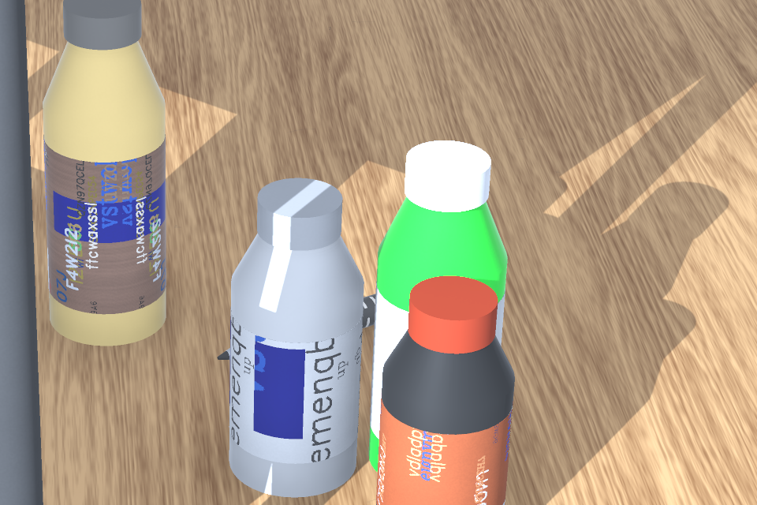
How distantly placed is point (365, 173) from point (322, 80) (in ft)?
0.336

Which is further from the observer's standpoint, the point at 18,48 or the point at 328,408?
the point at 328,408

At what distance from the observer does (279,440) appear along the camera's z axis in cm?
84.0

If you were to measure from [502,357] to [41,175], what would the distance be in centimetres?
34.2

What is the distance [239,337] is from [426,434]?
0.085m

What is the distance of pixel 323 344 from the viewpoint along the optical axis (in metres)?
0.822

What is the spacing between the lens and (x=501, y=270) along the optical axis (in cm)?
82.7

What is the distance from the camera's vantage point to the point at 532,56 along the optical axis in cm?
120.3

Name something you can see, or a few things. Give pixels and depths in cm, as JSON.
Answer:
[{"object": "bottle", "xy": [446, 401], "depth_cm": 78.1}]

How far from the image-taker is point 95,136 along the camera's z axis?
2.925 feet

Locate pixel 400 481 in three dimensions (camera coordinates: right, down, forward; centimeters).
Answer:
(0.8, 7.9, 80.2)

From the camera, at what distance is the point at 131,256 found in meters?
0.921

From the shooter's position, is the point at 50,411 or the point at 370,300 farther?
the point at 370,300

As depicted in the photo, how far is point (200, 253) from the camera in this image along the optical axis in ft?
3.305

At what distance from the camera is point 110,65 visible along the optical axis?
34.95 inches

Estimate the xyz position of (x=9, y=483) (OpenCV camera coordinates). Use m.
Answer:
(-0.105, 0.065, 0.659)

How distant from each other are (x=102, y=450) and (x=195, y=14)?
0.411 meters

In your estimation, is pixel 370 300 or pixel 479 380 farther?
pixel 370 300
